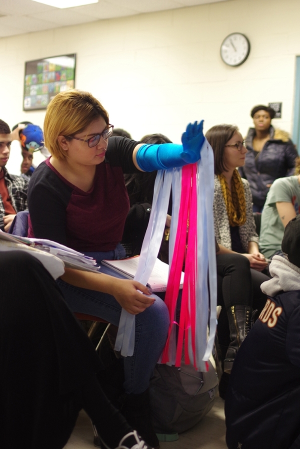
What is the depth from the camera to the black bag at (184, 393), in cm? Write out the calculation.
Opposite edges: (182, 362), (182, 432)
Actual span across the line of sight ~ 23.7 cm
Span in pixels = 432 - 362 = 70 px
Focal length ~ 480 px
Depth = focal length * actual span / span in pixels = 480 * 23.7 / 70 = 162.5 cm
